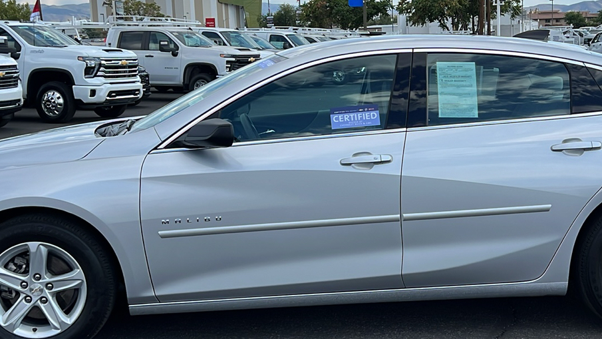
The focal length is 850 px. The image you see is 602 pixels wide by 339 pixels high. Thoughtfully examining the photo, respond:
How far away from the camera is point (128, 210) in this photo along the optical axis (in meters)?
4.24

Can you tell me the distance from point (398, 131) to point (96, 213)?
1563 mm

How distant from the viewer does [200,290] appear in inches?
171

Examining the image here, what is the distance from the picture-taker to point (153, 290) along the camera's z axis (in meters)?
4.35

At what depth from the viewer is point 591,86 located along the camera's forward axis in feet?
14.8

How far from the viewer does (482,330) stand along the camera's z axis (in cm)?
459

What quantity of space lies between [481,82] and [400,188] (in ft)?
2.54

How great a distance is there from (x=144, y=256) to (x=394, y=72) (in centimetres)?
160

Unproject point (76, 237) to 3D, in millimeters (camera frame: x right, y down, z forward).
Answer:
(-1105, 335, 4267)

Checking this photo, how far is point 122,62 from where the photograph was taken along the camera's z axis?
703 inches

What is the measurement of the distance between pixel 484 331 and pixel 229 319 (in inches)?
57.1

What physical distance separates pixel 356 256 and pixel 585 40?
5269 cm

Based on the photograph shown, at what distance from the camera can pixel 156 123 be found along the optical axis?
452 centimetres

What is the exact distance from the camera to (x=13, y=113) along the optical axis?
1532 centimetres

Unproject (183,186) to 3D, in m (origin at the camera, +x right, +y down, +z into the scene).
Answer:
(-0.58, 0.09, 4.26)

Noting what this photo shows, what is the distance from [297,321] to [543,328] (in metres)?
1.36

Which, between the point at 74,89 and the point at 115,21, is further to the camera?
the point at 115,21

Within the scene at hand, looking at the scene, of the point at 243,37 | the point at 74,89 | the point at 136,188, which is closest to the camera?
the point at 136,188

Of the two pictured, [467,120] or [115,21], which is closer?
[467,120]

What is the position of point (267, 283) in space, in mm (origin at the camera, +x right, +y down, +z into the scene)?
(-167, 578, 4334)

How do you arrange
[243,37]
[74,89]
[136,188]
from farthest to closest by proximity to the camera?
1. [243,37]
2. [74,89]
3. [136,188]

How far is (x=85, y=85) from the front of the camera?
17.0 metres

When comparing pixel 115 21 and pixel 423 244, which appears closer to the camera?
pixel 423 244
